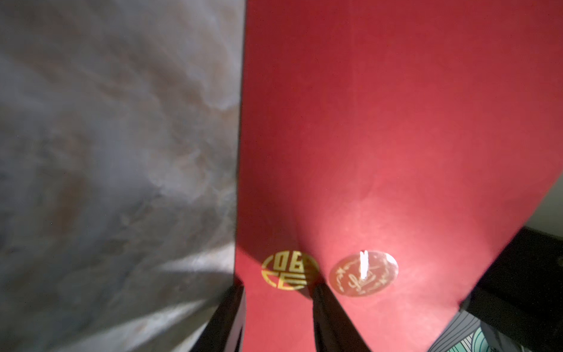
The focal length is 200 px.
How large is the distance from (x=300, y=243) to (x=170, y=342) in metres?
0.060

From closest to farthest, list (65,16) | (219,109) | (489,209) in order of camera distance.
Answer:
(65,16) → (219,109) → (489,209)

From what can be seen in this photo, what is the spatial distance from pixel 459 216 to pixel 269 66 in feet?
0.287

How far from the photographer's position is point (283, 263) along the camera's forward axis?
9.2 centimetres

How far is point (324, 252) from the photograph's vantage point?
92 mm

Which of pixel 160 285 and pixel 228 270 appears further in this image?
pixel 228 270

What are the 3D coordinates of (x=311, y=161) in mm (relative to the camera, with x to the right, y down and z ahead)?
(10, -5, 69)

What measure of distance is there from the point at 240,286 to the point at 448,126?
96 mm

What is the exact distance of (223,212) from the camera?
6.9 centimetres

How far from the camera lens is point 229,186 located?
0.217 feet

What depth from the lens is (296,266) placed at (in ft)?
0.306

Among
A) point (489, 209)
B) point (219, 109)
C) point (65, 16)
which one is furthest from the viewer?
point (489, 209)

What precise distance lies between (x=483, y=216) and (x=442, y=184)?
27mm

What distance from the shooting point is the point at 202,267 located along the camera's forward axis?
0.234 ft

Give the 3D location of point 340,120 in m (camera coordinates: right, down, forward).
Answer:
(0.018, -0.016, 0.062)

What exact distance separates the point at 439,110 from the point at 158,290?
0.325 feet

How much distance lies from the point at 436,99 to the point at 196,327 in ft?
0.380

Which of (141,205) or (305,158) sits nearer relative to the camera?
(141,205)

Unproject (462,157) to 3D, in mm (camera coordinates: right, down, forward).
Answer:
(61, -6, 69)

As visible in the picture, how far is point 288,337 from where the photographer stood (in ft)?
0.380

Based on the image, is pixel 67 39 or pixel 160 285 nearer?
pixel 67 39

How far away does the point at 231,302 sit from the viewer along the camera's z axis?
78 millimetres

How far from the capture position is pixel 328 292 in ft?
0.270
